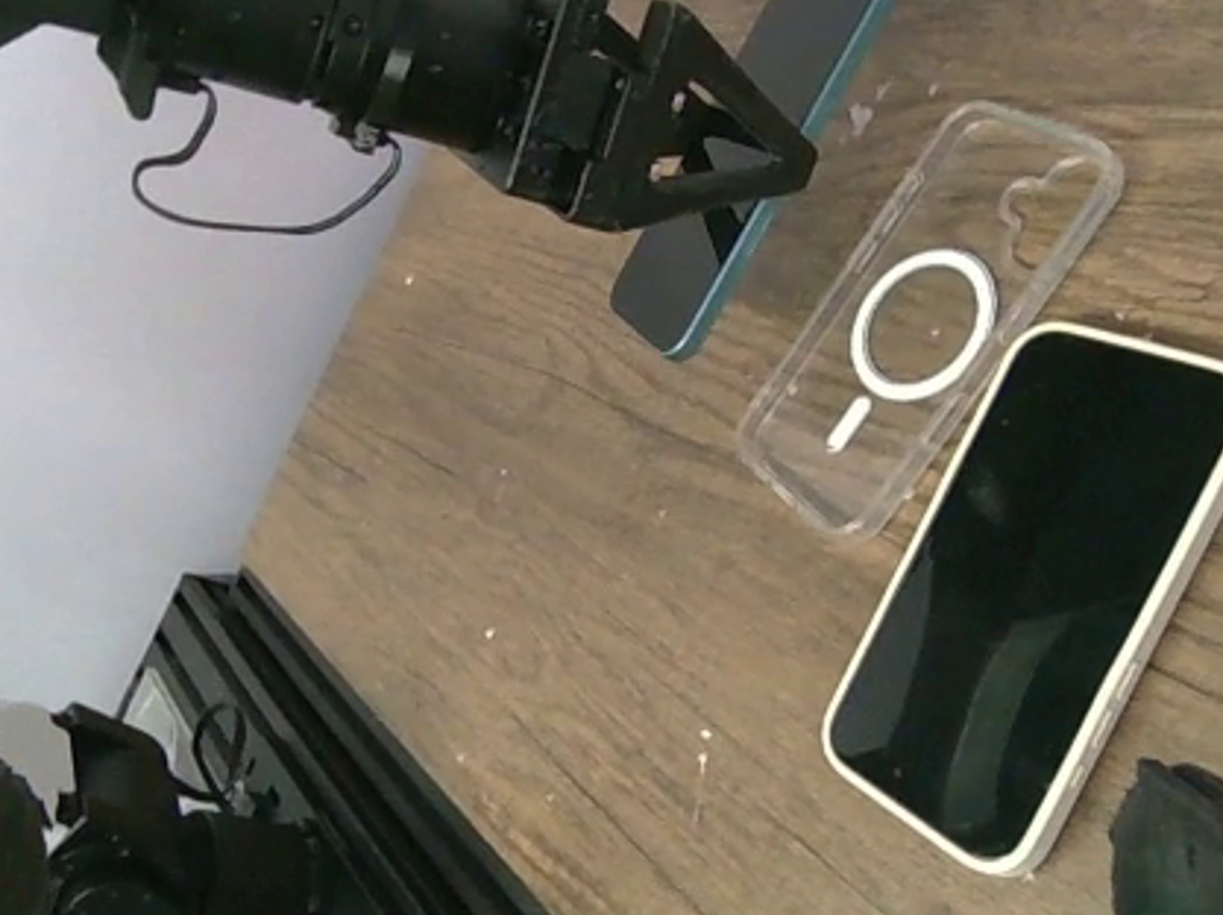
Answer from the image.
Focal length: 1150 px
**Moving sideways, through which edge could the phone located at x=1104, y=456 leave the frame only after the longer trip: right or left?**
Left.

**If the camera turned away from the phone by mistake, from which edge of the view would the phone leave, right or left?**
Right.

